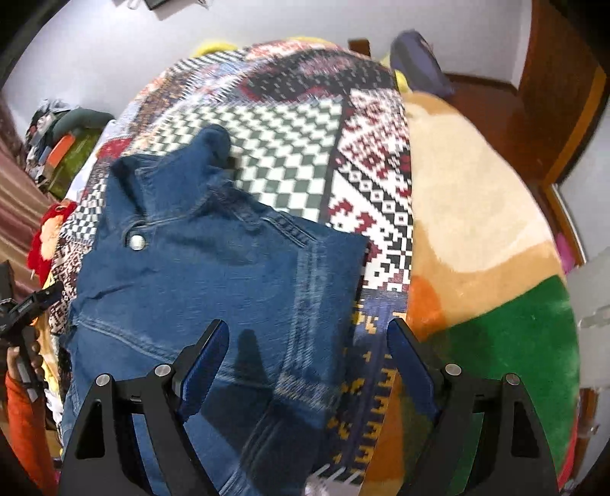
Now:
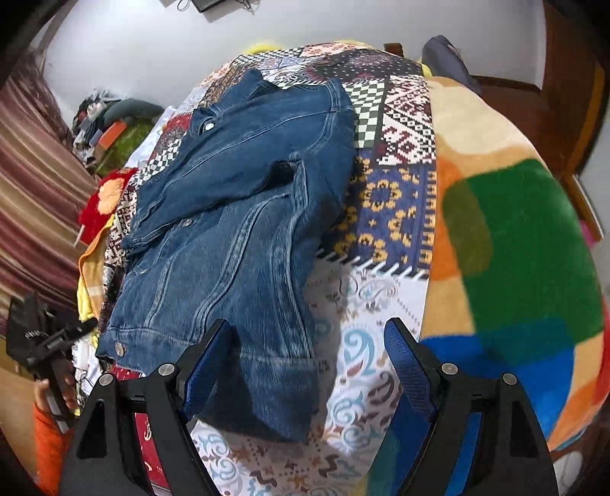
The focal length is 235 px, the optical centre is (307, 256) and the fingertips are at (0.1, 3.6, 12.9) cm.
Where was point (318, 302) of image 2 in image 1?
out of view
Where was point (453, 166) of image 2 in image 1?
[434, 299]
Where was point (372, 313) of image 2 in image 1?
out of view
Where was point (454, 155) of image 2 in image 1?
[439, 274]
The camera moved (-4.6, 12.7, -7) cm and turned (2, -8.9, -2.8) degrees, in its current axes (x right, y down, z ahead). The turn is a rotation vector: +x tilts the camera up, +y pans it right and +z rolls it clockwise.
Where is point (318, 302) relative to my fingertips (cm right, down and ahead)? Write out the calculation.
Match in image 1: out of view, so can't triangulate
Depth ≈ 15.2 cm
Right of the camera = (x − centre x) × depth ÷ focal length = (318 − 307) × 15.2 ÷ 235 = 0.7 cm
Down from the camera = (y − centre y) × depth ÷ focal length = (302 − 256) × 15.2 ÷ 235 = 3.0 cm
Offset = (right, down, depth) − fingertips = (0.7, 3.0, 15.2) − (0.1, 3.6, 12.9) = (0.6, -0.6, 2.3) cm
If I closed now, would that point be between the fingertips? no
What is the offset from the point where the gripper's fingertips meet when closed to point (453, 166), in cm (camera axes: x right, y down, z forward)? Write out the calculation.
Match in image 1: (434, 299)
Lens distortion: too large to triangulate
Depth ≈ 18.8 cm
Right of the camera ≈ 14.7 cm
Down from the camera ≈ -9.0 cm
Offset = (right, down, depth) − fingertips = (14.7, -9.0, 18.8) − (0.1, 3.6, 12.9) = (14.6, -12.6, 5.9) cm
If I closed now, would that point be between the fingertips? no
